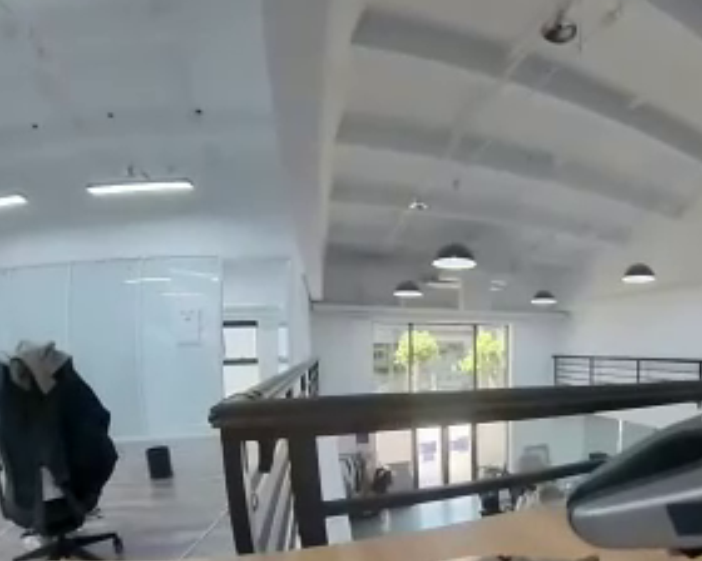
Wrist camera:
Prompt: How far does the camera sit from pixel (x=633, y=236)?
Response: It's 470.8 cm away.

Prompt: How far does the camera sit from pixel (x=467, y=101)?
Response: It's 351.0 cm away.

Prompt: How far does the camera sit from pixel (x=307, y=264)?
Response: It's 443.5 cm away.

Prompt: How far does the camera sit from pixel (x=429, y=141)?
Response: It's 411.3 cm away.

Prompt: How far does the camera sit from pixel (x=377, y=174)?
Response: It's 484.0 cm away.

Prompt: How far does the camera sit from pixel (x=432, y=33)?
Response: It's 286.7 cm away.

